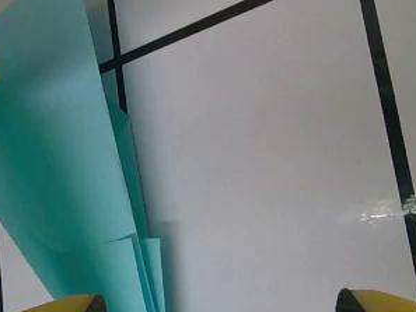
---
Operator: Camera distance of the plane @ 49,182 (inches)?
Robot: about 8.4 inches
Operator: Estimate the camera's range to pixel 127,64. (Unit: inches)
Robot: about 8.2 inches
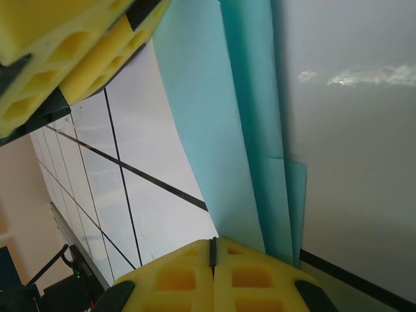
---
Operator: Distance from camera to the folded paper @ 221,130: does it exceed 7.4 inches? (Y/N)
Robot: N
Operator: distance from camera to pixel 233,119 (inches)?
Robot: about 3.0 inches
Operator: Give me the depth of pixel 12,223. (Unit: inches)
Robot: about 23.6 inches
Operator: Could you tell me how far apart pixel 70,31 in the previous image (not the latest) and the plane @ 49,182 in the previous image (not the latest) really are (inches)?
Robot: about 2.3 inches
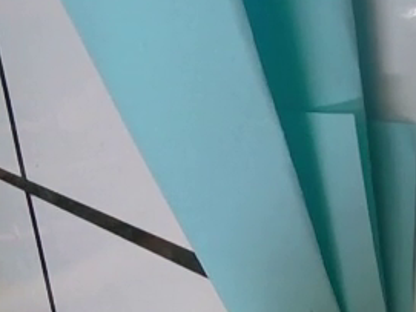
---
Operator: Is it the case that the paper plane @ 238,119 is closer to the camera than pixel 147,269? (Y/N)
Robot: Y
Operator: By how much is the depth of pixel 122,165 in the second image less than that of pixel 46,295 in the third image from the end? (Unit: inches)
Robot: 2.8 inches
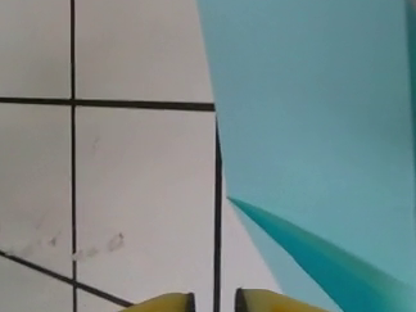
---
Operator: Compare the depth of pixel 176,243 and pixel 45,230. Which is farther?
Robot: pixel 45,230
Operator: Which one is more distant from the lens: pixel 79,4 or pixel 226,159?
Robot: pixel 79,4
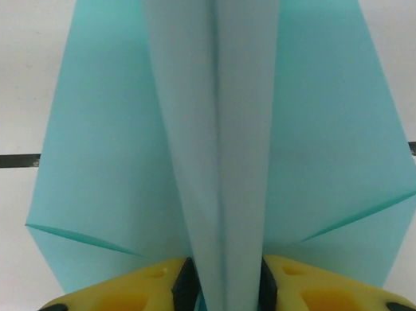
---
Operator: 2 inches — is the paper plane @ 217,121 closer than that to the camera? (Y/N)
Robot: N
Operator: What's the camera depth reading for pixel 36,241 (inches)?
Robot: about 3.8 inches
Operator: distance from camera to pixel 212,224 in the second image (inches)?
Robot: about 4.3 inches
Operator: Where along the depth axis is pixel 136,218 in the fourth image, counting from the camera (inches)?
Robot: about 9.8 inches
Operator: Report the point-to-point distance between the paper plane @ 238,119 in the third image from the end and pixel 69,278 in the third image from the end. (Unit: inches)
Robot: about 4.1 inches
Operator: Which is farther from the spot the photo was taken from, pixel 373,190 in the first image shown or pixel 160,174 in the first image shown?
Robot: pixel 160,174 in the first image shown
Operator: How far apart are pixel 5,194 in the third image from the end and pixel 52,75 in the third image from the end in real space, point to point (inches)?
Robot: about 2.6 inches
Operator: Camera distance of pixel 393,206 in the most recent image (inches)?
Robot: about 3.4 inches
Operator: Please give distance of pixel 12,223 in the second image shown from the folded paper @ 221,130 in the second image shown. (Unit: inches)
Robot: about 28.2 inches
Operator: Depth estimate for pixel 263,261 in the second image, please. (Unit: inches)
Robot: about 2.8 inches
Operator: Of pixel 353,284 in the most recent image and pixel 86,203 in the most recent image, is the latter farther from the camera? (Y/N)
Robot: Y
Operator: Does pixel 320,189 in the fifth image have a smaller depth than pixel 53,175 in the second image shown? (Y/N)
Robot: Y
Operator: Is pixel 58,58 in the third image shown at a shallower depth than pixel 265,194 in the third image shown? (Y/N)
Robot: N
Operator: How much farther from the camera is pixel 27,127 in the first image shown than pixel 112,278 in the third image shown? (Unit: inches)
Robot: 3.1 inches
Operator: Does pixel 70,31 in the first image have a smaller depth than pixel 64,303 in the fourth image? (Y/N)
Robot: Y
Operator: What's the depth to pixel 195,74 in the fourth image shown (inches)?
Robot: about 8.5 inches
